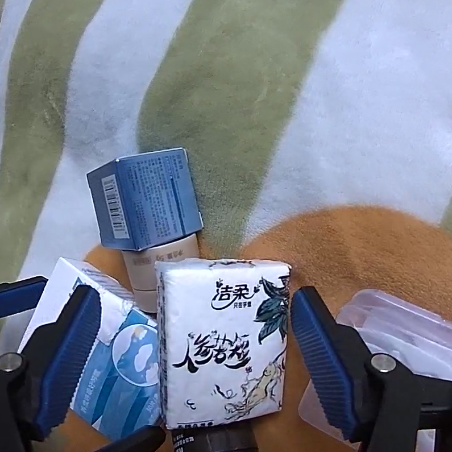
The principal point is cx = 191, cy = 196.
[request] Locate the tissue pack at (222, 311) in 3D relative to the camera. Output x, y, z in centimetres, where the axes are x right, y down, z forward.
[reply] [1.0, 3.6, 11.3]
